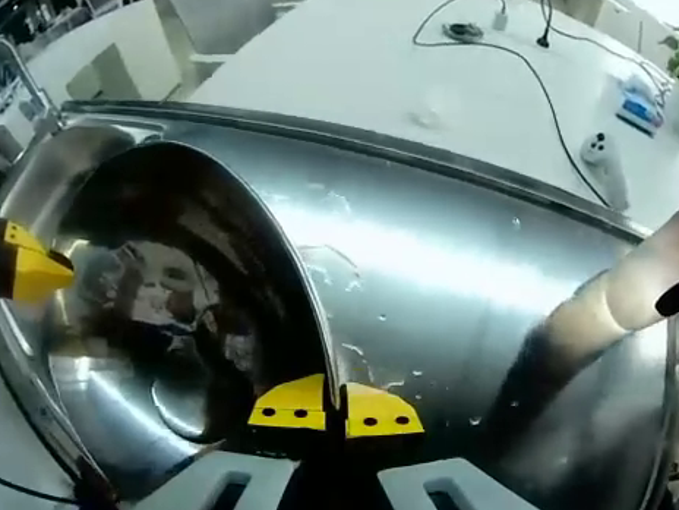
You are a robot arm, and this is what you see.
<question>Tell me the distance from the viewpoint to the point at (x=534, y=356). Give it in cm.</question>
<answer>20.1 centimeters</answer>
<question>Which has the larger distance to the camera, the point at (x=229, y=74) or the point at (x=186, y=217)?</question>
<answer>the point at (x=229, y=74)</answer>
<question>How far away does the point at (x=201, y=226) sit from the point where this was shot (cm)?</question>
<answer>13.3 centimeters</answer>
<question>closer one? the point at (x=578, y=132) / the point at (x=548, y=359)</question>
<answer>the point at (x=548, y=359)</answer>
<question>What is the distance between the camera and the point at (x=483, y=62) (cm)?</question>
<answer>46.1 centimeters</answer>
<question>How far does the point at (x=186, y=217) sit from the point at (x=229, y=74) (cm)?</question>
<answer>47.9 centimeters</answer>
<question>Report the point-to-point distance between the point at (x=483, y=62) and the point at (x=201, y=226). Give it in cm.</question>
<answer>58.7 centimeters</answer>
